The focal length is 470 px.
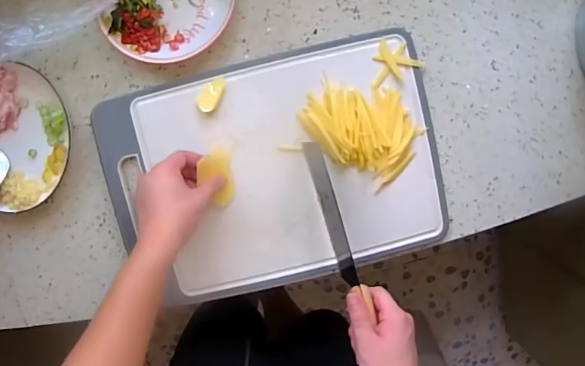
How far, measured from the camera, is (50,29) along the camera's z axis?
19.08 inches

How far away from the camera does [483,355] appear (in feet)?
5.12

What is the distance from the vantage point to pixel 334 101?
22.54 inches

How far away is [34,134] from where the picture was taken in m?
0.56

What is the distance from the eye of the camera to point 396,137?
1.920ft

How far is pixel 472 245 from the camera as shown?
1458 millimetres

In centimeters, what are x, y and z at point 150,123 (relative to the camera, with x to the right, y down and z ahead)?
(-18.0, -7.5, 57.3)

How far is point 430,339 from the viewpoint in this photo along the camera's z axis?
1355 millimetres

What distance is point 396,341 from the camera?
0.49m

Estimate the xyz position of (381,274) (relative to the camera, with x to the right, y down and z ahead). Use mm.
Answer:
(286, 289, 1449)

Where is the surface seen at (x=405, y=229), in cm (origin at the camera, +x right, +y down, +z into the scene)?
(15.4, 6.3, 61.7)

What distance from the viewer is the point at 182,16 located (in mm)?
556
